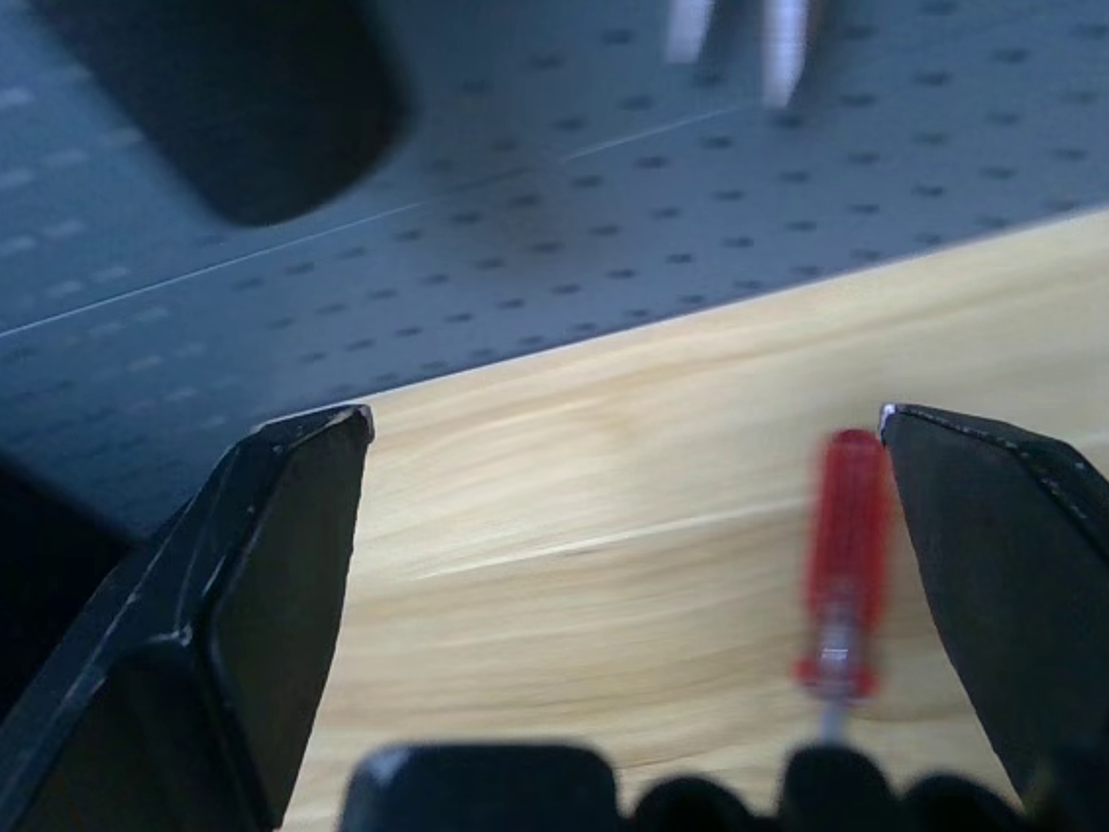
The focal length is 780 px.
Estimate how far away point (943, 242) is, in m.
0.304
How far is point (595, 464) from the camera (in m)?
0.307
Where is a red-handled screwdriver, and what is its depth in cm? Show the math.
Pixel: (850, 532)
Edge pixels: (806, 581), (884, 590)
Apparent size = √((884 - 806)² + (590 - 581)²) = 79 px
Real size ≈ 2.3 cm
Distance = focal length × real size / apparent size = 780 × 2.3 / 79 = 22.7 cm
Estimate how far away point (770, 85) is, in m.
0.252
